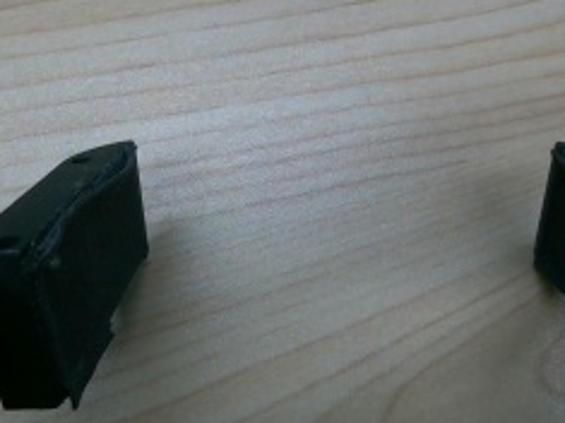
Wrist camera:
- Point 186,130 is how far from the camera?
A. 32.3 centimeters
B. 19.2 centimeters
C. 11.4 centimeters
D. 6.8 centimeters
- C. 11.4 centimeters
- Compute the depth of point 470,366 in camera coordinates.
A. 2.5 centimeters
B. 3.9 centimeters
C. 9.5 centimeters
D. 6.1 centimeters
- C. 9.5 centimeters
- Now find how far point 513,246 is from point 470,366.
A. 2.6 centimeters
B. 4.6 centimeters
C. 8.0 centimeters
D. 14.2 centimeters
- A. 2.6 centimeters
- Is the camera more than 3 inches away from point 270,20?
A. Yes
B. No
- A. Yes
